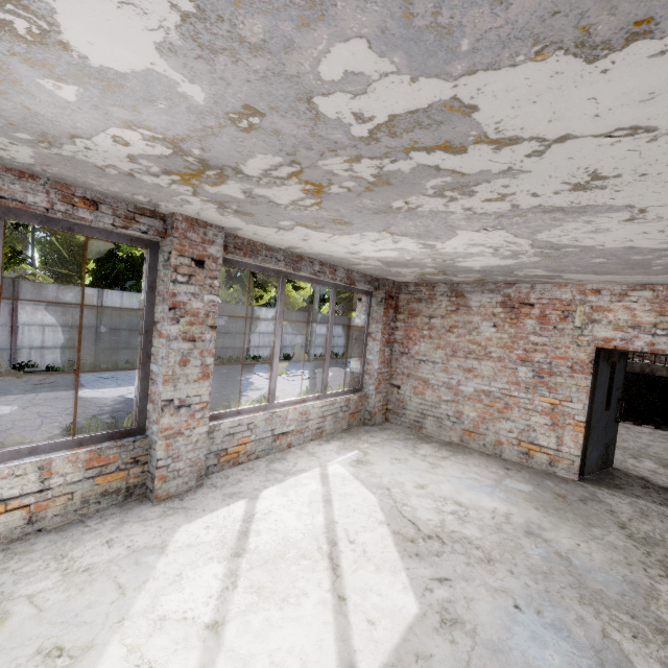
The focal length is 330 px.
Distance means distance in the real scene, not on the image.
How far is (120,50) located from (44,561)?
3.69m

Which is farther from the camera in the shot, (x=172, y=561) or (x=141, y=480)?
(x=141, y=480)

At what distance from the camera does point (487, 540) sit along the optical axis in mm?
3650

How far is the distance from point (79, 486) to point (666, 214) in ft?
18.0

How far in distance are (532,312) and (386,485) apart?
3.94 metres

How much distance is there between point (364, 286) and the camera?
682cm

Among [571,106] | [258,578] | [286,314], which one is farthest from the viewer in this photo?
[286,314]

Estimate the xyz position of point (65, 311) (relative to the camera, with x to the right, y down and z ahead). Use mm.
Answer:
(-11976, -1000, 14883)

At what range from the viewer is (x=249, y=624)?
239 cm

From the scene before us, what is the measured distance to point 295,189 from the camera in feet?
8.46

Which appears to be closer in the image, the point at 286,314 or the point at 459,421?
the point at 459,421

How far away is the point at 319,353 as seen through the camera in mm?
28734

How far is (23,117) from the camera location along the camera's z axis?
190 centimetres

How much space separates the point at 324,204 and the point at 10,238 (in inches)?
734

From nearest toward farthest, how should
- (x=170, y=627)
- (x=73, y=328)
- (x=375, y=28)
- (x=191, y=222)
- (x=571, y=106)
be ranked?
1. (x=375, y=28)
2. (x=571, y=106)
3. (x=170, y=627)
4. (x=191, y=222)
5. (x=73, y=328)

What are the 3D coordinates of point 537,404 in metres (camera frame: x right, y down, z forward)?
(3.54, 1.23, 5.83)

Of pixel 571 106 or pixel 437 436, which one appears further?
pixel 437 436

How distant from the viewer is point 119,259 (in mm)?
20781

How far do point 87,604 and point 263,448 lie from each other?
2811mm

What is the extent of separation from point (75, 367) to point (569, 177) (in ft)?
60.7

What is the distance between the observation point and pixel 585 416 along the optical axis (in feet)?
17.8

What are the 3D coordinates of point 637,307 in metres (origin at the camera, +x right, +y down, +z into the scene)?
(4.59, -0.40, 5.05)

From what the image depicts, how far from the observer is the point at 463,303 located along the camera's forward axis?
21.8 feet
